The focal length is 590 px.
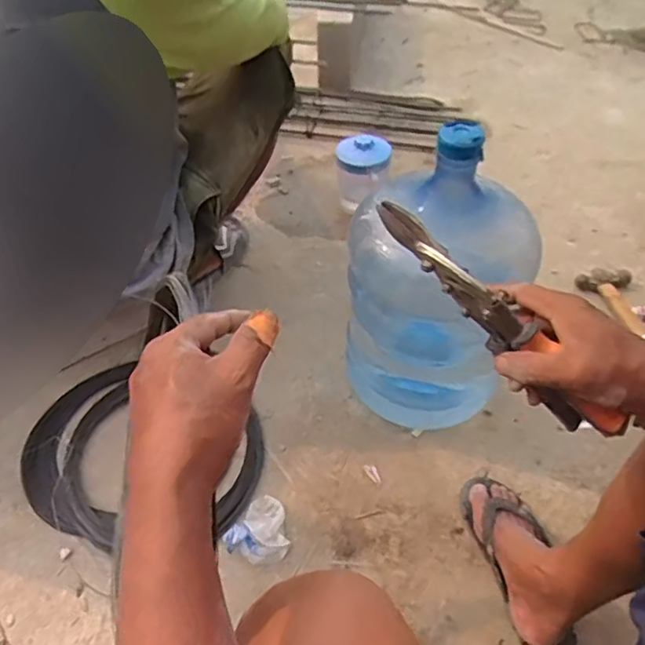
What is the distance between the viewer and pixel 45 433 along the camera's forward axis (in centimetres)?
103.1

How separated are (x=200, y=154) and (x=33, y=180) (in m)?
0.27

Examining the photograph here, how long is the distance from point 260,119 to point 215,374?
2.762 feet

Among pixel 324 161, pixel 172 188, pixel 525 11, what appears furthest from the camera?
pixel 525 11

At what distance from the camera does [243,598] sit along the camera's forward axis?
0.85 m

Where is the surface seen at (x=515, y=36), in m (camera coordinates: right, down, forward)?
(0.711, -1.051, 2.184)

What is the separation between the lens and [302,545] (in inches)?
35.53

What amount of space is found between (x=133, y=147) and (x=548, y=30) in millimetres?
1775

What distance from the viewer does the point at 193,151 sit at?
1.01 meters

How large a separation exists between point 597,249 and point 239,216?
829mm

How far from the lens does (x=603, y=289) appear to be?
3.958 ft

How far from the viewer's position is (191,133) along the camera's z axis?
1.01m

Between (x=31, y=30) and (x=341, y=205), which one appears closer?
(x=31, y=30)

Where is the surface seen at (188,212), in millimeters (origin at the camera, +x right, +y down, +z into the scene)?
(-222, -183, 986)

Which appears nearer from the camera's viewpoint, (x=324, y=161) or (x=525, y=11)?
(x=324, y=161)

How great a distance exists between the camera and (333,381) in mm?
1102

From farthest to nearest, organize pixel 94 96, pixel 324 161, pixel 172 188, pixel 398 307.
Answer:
pixel 324 161 > pixel 172 188 > pixel 94 96 > pixel 398 307

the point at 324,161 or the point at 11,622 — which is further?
the point at 324,161

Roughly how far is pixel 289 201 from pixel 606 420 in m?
1.16

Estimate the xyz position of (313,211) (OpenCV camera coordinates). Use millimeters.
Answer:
(-22, -275, 1473)

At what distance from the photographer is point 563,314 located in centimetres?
42.8

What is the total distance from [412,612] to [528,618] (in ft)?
0.51

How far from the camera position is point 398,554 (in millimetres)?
890
